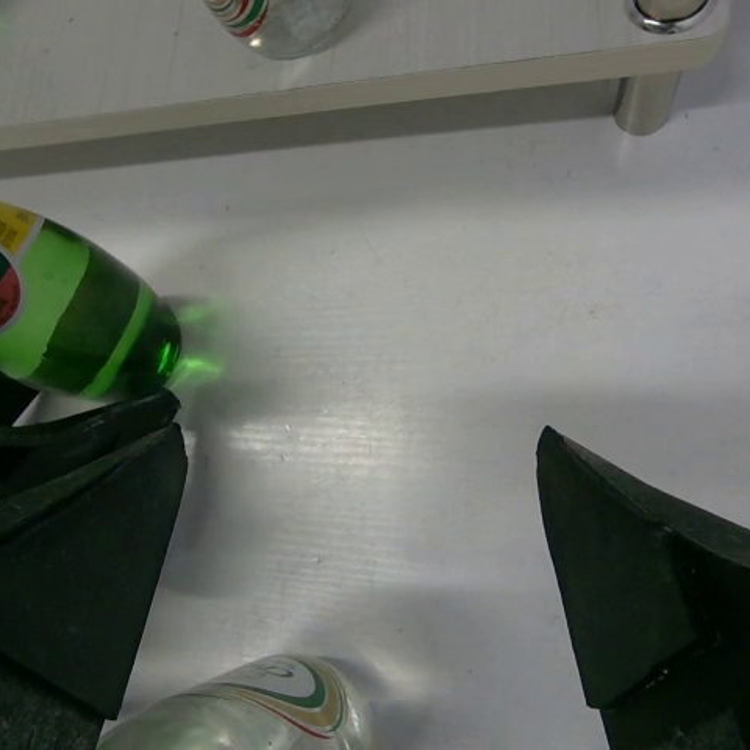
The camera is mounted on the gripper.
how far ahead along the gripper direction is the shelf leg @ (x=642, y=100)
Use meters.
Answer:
0.183 meters.
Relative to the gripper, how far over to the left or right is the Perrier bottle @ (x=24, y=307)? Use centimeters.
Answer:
13.0 centimeters to the left.
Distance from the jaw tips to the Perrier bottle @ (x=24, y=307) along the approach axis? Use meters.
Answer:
0.084 meters.
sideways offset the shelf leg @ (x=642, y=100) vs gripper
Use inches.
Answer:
4.7 inches to the right.
